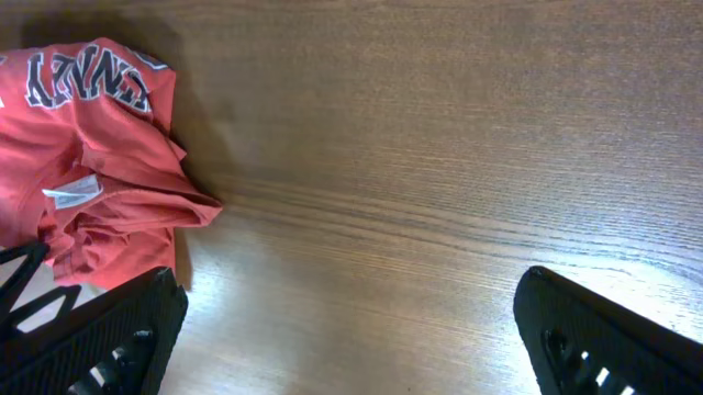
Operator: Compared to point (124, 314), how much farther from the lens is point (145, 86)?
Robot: About 9.0in.
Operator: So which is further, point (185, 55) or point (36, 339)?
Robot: Point (185, 55).
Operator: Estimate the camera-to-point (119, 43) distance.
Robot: About 12.6in.
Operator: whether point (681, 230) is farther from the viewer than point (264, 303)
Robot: No.
